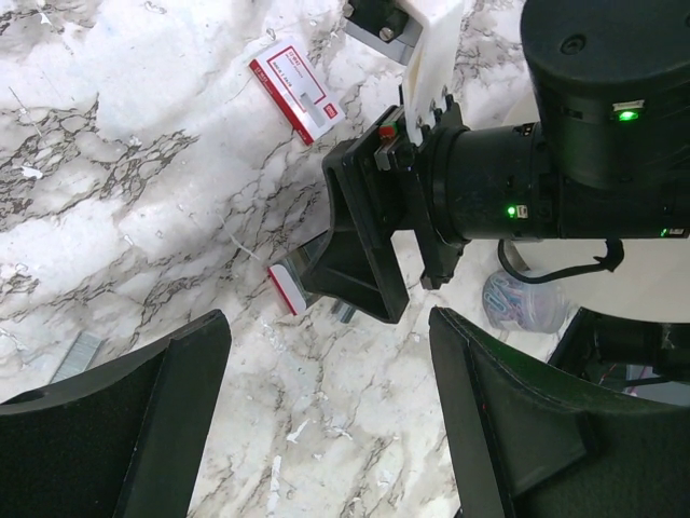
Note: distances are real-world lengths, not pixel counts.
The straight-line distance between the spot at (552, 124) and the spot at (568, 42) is 3 cm.
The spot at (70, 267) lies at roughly 23 cm from the camera.
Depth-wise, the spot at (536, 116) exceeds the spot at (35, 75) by 12 cm.
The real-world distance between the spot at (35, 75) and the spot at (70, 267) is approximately 10 cm.
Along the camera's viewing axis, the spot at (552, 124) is 14 cm out.
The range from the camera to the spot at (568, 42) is 12 cm.
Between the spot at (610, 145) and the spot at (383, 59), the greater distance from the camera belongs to the spot at (383, 59).
